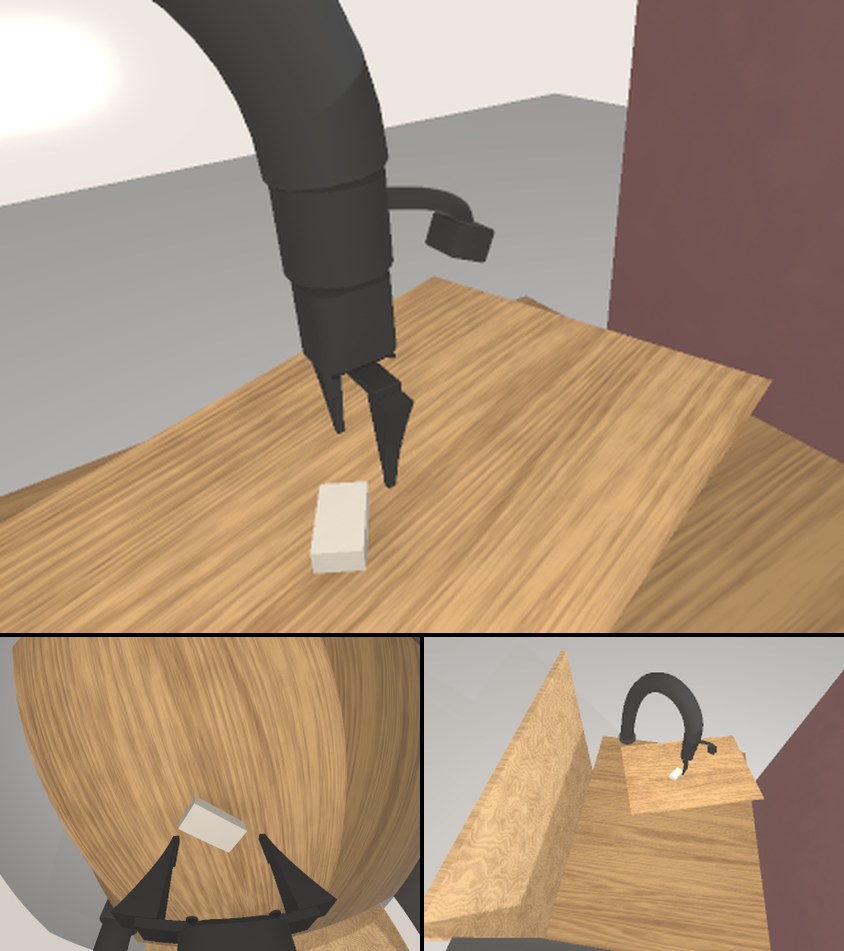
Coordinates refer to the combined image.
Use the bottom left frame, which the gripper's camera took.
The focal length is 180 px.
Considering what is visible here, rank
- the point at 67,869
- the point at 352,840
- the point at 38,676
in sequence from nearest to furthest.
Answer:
the point at 38,676, the point at 352,840, the point at 67,869

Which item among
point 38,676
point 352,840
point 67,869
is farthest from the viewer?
point 67,869

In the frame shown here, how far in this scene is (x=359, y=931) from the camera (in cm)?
38.5

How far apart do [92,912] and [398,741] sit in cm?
307.7

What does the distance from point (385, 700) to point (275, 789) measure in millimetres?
220

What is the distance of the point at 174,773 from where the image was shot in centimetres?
18.9

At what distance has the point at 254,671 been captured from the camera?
150 mm

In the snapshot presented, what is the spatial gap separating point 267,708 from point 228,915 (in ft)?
1.117

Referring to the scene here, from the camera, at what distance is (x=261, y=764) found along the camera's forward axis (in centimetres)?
18.7

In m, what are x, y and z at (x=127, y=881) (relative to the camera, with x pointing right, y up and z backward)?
(-0.133, -0.141, -0.253)

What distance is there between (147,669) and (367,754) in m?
0.286

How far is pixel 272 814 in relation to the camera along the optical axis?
211 millimetres

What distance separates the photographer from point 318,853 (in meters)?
0.241

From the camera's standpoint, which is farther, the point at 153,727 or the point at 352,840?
the point at 352,840

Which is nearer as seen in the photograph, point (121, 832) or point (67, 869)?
point (121, 832)

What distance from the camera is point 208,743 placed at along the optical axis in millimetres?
178

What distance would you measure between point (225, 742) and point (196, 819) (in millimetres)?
83

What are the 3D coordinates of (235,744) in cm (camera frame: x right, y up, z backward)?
(2.6, 5.0, -17.9)

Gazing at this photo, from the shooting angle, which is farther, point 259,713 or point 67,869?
point 67,869

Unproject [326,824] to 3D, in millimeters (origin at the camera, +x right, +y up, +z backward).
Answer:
(163, -42, -221)

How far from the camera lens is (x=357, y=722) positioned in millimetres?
167

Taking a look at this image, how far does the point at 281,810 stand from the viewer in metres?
0.209

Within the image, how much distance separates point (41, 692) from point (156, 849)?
26.7cm
